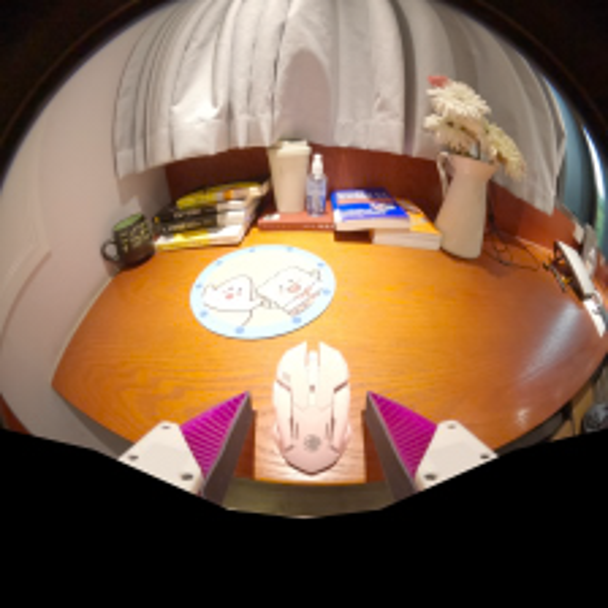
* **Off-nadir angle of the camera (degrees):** 48
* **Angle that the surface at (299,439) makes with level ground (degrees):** 33
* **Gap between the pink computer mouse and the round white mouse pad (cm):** 4.4
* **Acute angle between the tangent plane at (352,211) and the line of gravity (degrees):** 83
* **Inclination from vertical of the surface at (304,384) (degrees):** 81
